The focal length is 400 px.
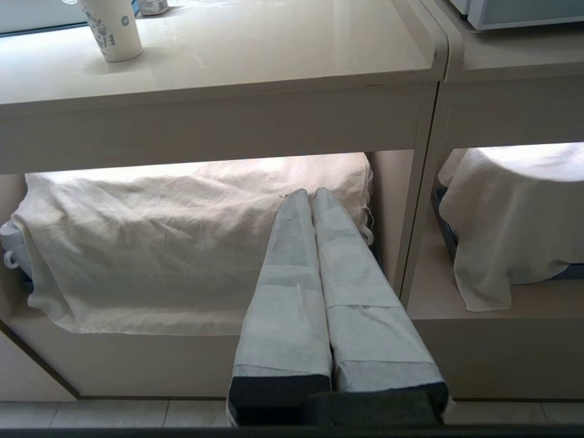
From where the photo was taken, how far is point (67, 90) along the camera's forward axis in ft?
1.542

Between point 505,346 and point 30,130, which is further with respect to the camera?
point 505,346

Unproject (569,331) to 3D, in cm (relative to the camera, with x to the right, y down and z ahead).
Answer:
(54.2, 22.0, 78.6)

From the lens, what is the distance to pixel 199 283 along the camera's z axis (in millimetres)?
795

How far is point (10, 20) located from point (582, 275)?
1164mm

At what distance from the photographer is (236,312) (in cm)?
79.3

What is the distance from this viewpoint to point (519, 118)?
0.471 meters

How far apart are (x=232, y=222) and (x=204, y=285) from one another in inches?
5.92

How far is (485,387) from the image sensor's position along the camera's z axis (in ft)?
3.160

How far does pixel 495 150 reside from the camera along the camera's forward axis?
717mm

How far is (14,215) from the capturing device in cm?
79.1

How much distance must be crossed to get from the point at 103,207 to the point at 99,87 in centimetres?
38.8

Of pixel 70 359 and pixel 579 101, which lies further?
pixel 70 359

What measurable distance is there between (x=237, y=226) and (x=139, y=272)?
0.786 ft

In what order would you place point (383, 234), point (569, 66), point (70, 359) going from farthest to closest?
point (70, 359), point (383, 234), point (569, 66)

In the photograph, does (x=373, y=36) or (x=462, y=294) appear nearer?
(x=373, y=36)

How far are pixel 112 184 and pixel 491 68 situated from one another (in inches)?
27.71

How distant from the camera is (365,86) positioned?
1.443 ft

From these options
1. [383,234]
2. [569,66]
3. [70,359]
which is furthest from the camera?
[70,359]

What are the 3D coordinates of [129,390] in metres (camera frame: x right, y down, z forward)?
(-0.439, 0.463, 1.040)

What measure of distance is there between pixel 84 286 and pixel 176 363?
27.7cm

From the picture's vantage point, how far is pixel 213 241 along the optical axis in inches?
29.88

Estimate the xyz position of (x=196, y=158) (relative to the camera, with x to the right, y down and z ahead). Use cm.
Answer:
(-12.4, -7.9, 50.9)
